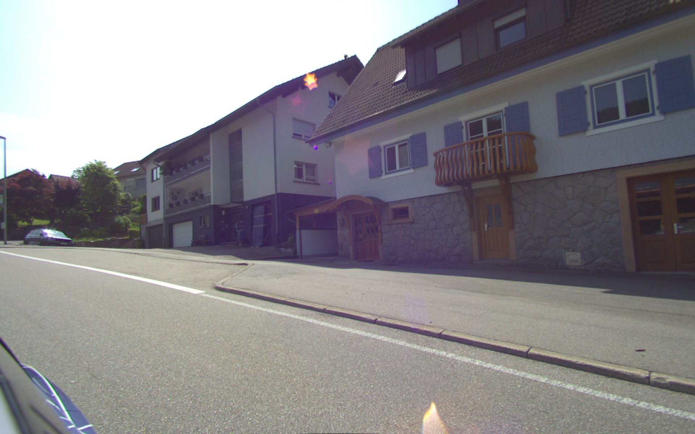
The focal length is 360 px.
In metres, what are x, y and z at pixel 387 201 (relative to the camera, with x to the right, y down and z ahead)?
(1.81, -0.57, 14.36)

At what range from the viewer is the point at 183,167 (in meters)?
28.7

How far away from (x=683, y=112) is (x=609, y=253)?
355 centimetres

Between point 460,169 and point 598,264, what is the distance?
4319 mm

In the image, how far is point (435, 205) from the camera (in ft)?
42.2

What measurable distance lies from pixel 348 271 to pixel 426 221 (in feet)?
11.4

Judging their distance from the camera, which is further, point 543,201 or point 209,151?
point 209,151

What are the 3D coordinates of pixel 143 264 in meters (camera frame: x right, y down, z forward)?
(-7.81, 1.88, 14.18)

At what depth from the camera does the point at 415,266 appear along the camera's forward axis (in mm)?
12984

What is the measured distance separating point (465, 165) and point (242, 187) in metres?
17.7

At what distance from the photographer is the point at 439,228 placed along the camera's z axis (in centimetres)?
1273

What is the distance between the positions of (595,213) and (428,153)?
5501 mm

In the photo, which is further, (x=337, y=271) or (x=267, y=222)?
(x=267, y=222)

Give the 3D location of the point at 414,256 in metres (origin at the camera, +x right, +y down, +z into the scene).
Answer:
(2.68, 1.48, 13.47)

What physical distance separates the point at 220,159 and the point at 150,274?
16.0 metres

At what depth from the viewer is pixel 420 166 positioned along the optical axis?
1329cm

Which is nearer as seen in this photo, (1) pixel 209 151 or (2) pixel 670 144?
(2) pixel 670 144

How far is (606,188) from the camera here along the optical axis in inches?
367

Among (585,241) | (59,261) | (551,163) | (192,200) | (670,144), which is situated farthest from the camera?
(192,200)

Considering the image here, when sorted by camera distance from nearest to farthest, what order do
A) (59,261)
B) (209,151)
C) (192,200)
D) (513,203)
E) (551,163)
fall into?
(551,163) < (513,203) < (59,261) < (192,200) < (209,151)

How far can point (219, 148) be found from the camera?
2608 centimetres

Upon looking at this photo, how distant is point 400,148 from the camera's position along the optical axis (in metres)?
14.2

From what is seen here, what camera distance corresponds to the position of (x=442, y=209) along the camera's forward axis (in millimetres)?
12651
